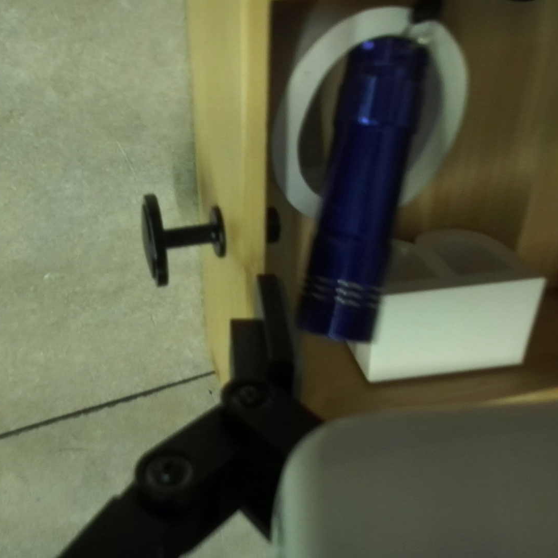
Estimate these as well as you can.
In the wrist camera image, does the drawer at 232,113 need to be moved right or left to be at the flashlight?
Right.

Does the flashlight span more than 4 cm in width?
No.

